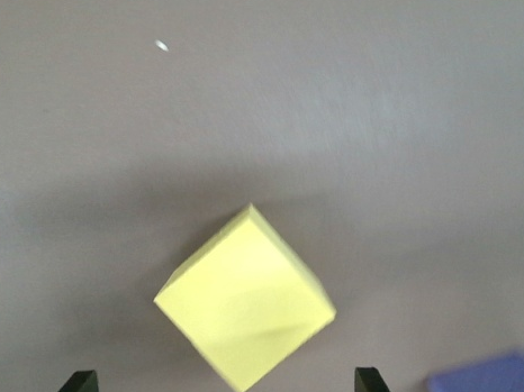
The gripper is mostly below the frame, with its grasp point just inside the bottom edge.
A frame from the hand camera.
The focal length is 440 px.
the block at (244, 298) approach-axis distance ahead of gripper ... 4.1 centimetres
